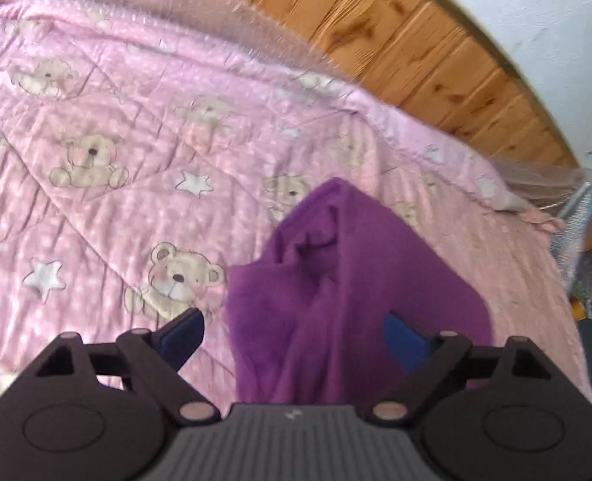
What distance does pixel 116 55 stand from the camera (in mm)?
254

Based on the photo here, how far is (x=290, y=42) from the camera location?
13.21 inches

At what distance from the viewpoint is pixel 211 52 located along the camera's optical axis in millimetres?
300

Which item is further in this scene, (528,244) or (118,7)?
(528,244)

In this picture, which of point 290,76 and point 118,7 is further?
point 290,76

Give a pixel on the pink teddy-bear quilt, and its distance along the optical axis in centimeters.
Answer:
(96,187), 19.1 centimeters

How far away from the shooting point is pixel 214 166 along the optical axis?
25.5cm

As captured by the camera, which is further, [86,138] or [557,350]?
[557,350]

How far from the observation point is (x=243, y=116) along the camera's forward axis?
0.306 metres

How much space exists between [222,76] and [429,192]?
0.312 m

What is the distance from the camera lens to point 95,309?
0.156 m

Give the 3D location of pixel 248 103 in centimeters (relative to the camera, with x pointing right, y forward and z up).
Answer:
(-5.0, 32.3, 14.6)

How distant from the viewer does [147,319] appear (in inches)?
6.69

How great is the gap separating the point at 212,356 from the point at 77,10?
1.203 ft

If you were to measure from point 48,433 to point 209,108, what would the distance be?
0.299 m

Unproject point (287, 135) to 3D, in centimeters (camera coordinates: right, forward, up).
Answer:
(-0.9, 32.4, 10.9)

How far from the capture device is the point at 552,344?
460mm

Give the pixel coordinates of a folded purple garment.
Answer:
[348,288]

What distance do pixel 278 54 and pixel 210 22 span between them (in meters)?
0.094
